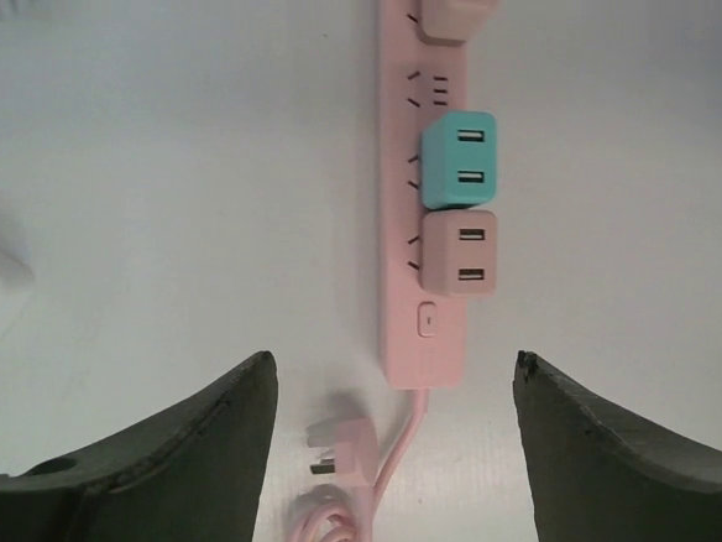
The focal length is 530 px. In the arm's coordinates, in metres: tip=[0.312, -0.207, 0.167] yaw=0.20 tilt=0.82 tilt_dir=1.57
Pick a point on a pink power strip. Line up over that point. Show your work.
Pink power strip: at (422, 67)
Where the gripper would land: (339, 307)
Error right in the image ~ 0.041 m
Error up in the image ~ 0.126 m
Image right, in the arm's axes = (cos(yaw), sin(yaw)) = (cos(0.20), sin(0.20)) = (0.980, 0.199)
Image up, in the arm's axes = (-sin(yaw), cos(yaw)) = (-0.199, 0.980)
Move = error right * image right + error up * image up = 0.041 * (0.980, 0.199) + 0.126 * (-0.199, 0.980) = (0.015, 0.132) m
New position = tip + move = (0.312, -0.207) + (0.015, 0.132) = (0.327, -0.075) m
Distance to move = sqrt(0.015**2 + 0.132**2) = 0.133 m
Lined up before moving (within 0.02 m)? 0.133 >= 0.02, so no
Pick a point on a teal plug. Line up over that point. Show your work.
Teal plug: at (458, 141)
Where the gripper would land: (339, 307)
Error right in the image ~ 0.045 m
Error up in the image ~ 0.080 m
Image right, in the arm's axes = (cos(yaw), sin(yaw)) = (cos(0.20), sin(0.20)) = (0.980, 0.199)
Image up, in the arm's axes = (-sin(yaw), cos(yaw)) = (-0.199, 0.980)
Move = error right * image right + error up * image up = 0.045 * (0.980, 0.199) + 0.080 * (-0.199, 0.980) = (0.028, 0.087) m
New position = tip + move = (0.312, -0.207) + (0.028, 0.087) = (0.340, -0.120) m
Distance to move = sqrt(0.028**2 + 0.087**2) = 0.091 m
Lined up before moving (within 0.02 m)? 0.091 >= 0.02, so no
